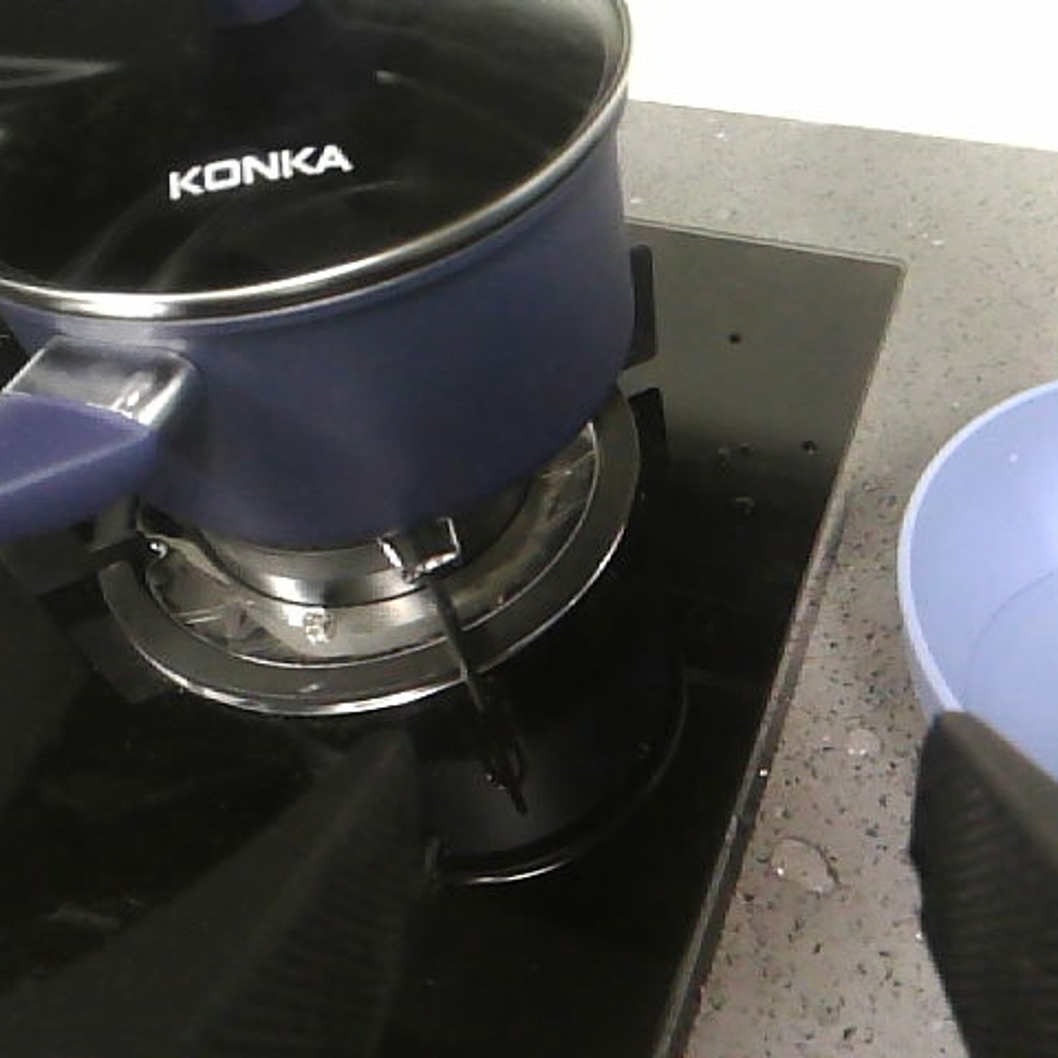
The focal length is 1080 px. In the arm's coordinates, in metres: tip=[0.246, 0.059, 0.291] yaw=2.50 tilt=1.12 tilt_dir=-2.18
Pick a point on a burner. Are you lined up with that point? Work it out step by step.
Burner: at (265, 629)
Where the gripper would land if lowered vertically: below the image
Error right in the image ≈ -0.131 m
Error up in the image ≈ 0.140 m
Image right, in the arm's axes = (cos(yaw), sin(yaw)) = (cos(2.50), sin(2.50)) = (-0.801, 0.598)
Image up, in the arm's axes = (-sin(yaw), cos(yaw)) = (-0.598, -0.801)
Move = error right · image right + error up · image up = -0.131 · (-0.801, 0.598) + 0.140 · (-0.598, -0.801) = (0.021, -0.190) m
Goal = tip + move = (0.246, 0.059) + (0.021, -0.190) = (0.267, -0.131) m
Length of the move = √(0.021² + (-0.190)²) = 0.191 m
Lined up (within 0.02 m)? 0.191 ≥ 0.02, so no
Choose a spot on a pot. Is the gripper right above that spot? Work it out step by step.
Pot: at (305, 258)
Where the gripper would land if lowered vertically: below the image
Error right in the image ≈ -0.070 m
Error up in the image ≈ 0.122 m
Image right, in the arm's axes = (cos(yaw), sin(yaw)) = (cos(2.50), sin(2.50)) = (-0.801, 0.598)
Image up, in the arm's axes = (-sin(yaw), cos(yaw)) = (-0.598, -0.801)
Move = error right · image right + error up · image up = -0.070 · (-0.801, 0.598) + 0.122 · (-0.598, -0.801) = (-0.017, -0.140) m
Goal = tip + move = (0.246, 0.059) + (-0.017, -0.140) = (0.229, -0.081) m
Length of the move = √((-0.017)² + (-0.140)²) = 0.141 m
Lined up (within 0.02 m)? 0.141 ≥ 0.02, so no
